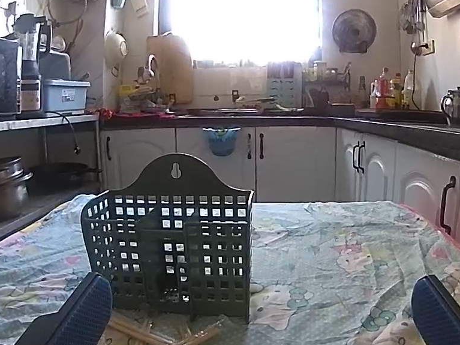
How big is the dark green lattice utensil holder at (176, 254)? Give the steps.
Actual span ~ 17.5 cm
Edge pixels: (161, 312), (174, 153)
Apparent span = sqrt((174 - 161)**2 + (312 - 153)**2) = 160 px
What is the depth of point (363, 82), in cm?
224.4
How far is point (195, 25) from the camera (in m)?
2.344
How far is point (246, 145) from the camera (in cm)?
185.0
